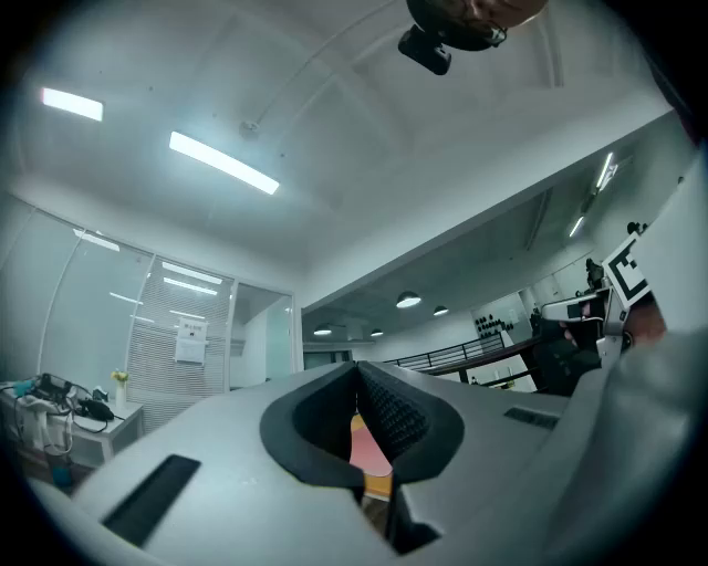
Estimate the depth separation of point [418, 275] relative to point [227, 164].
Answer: 4.53 m
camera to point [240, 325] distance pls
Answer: 2.19 m
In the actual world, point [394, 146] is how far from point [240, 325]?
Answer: 3.76 m
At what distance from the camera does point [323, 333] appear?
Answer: 5.47 m
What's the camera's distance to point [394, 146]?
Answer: 2.28 m
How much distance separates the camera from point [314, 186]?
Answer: 2.68 m
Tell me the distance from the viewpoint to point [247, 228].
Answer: 2.66 m
